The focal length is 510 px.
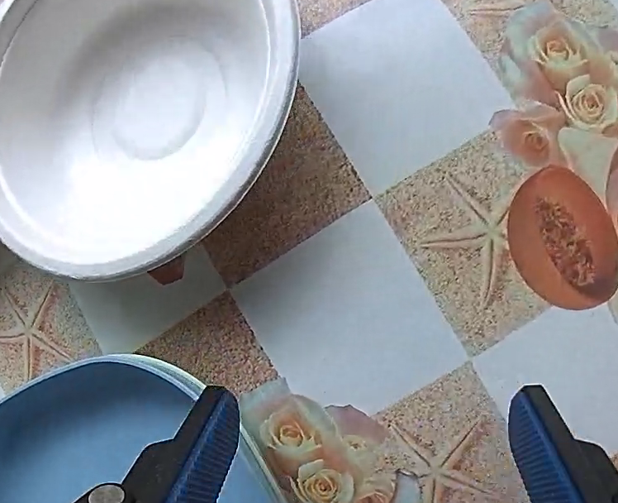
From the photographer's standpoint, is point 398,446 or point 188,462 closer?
point 188,462

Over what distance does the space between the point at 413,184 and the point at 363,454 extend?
0.309 ft

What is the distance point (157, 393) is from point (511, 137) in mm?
150

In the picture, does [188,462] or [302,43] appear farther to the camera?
[302,43]

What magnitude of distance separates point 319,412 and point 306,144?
9.1 cm

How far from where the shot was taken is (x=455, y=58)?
160 millimetres

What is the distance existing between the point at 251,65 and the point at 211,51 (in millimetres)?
21

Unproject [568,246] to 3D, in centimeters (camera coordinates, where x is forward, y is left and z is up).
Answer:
(15.5, -8.6, 0.2)

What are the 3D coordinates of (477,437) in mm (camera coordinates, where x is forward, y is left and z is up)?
(160, -56, -64)

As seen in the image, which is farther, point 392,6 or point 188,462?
point 392,6

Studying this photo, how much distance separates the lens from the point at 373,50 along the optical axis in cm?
16.5

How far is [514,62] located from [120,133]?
14.4 cm

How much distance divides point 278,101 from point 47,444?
0.165 metres

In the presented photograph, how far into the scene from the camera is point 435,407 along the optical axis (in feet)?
0.536

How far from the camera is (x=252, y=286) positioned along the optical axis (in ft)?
0.569

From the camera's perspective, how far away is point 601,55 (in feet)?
0.494

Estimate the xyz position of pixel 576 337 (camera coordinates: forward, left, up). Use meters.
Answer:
(0.154, -0.090, -0.029)

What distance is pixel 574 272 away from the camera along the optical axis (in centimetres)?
15.5

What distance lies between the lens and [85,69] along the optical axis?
184mm

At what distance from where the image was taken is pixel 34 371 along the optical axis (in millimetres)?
191

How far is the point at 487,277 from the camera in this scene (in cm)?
15.9
